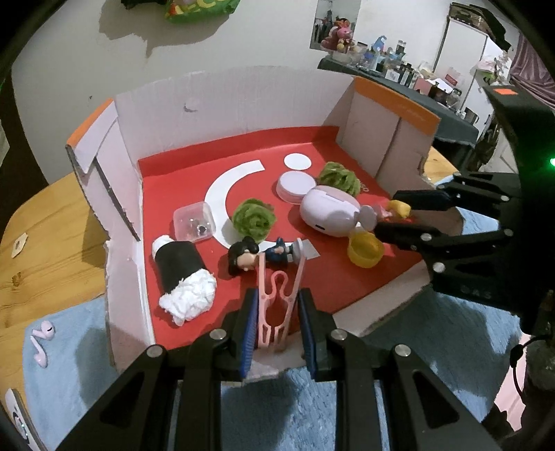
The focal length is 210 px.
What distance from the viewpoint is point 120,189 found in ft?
0.44

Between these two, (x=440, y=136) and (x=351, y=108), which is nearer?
(x=351, y=108)

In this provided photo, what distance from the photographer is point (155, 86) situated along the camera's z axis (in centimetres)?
13.5

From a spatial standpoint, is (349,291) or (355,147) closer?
(349,291)

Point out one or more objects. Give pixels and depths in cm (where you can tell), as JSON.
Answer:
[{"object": "black-and-white roll", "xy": [180, 274], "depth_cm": 12.6}, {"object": "clear small case", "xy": [192, 221]}, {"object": "lilac case", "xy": [329, 211], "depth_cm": 16.7}, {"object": "dark-haired figurine", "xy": [249, 256], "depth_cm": 14.1}, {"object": "cardboard box", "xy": [222, 101], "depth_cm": 18.1}, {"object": "doll", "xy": [396, 210], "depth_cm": 15.8}]

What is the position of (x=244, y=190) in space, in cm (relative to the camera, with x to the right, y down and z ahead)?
(-3.3, -5.0, 20.7)

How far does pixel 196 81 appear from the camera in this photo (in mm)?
152

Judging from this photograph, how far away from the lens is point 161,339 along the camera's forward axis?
11.5 centimetres

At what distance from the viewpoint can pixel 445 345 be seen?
0.423ft

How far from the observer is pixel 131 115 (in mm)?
141

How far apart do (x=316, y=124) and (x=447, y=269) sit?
0.765 feet

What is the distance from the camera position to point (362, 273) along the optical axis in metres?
0.16

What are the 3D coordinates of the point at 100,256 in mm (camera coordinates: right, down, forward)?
(-172, 15, 153)

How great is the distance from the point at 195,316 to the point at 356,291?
115 mm

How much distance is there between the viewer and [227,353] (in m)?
0.07

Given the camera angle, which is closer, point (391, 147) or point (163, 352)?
point (163, 352)

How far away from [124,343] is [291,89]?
27.2 centimetres

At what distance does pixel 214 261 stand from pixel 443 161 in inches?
20.11
